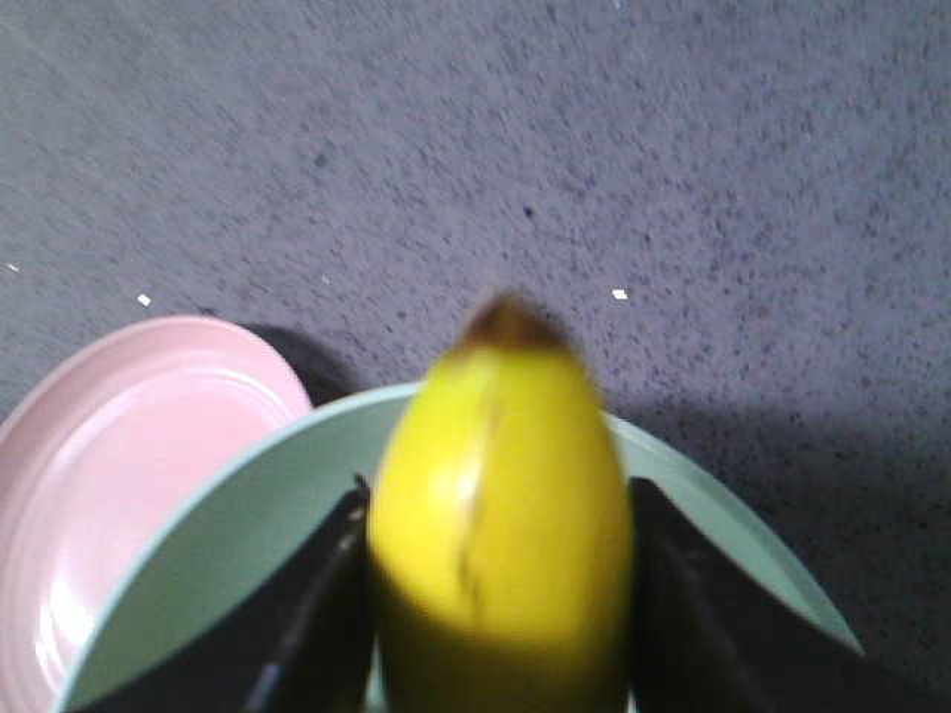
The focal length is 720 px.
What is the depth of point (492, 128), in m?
0.350
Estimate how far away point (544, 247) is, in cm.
30.9
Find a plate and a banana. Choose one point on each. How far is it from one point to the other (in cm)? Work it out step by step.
Plate: pixel (116, 437), depth ~ 34.8 cm
Banana: pixel (500, 528), depth ~ 8.8 cm
Gap in the image plane ~ 17.7 cm
Depth gap = 34.8 - 8.8 = 26.0 cm
Distance = sqrt(gap in the image plane**2 + depth gap**2) = sqrt(17.7**2 + 26.0**2) = 31.5 cm
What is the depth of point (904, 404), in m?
0.231
